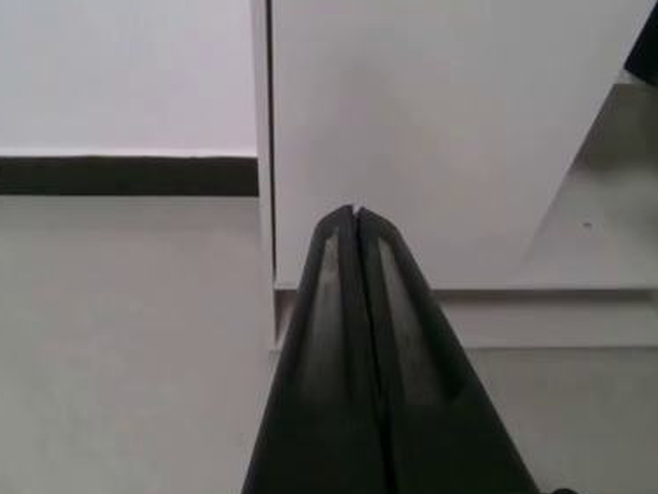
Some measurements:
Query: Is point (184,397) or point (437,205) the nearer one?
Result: point (437,205)
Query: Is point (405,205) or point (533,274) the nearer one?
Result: point (405,205)
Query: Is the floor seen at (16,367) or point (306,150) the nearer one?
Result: point (306,150)
